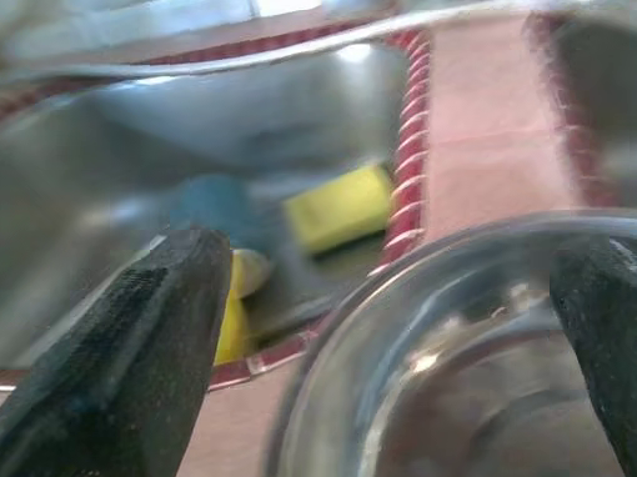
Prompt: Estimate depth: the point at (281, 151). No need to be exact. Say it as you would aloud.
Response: Forty-eight centimetres.

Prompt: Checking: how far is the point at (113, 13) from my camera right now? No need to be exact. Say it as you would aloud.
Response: Fifty-two centimetres.

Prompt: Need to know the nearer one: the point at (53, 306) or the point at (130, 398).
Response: The point at (130, 398).

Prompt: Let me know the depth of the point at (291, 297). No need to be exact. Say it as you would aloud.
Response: Forty-two centimetres.

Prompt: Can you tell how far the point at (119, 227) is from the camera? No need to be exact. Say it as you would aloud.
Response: Fifty-five centimetres.

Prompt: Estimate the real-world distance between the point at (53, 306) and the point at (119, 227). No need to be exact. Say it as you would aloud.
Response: Ten centimetres.

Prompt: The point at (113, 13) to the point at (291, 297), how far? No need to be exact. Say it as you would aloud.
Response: Thirty-five centimetres.

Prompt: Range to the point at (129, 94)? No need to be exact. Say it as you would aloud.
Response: Forty-eight centimetres.

